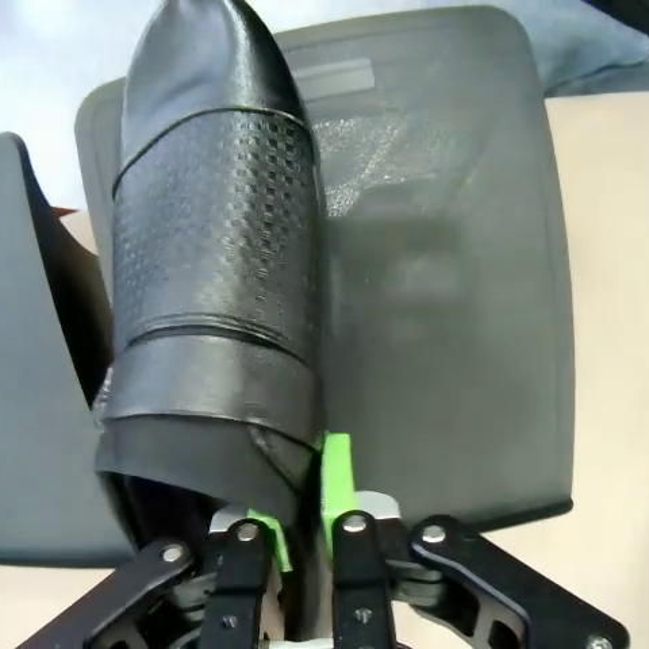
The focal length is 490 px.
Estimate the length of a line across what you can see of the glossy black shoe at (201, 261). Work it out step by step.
True size: about 6.5 cm
Edge pixels: (112, 258), (322, 267)
Apparent size = sqrt((322 - 112)^2 + (267 - 258)^2) = 210 px
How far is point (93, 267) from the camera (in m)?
0.27
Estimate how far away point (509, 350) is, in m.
0.21
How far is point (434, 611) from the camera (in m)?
0.10
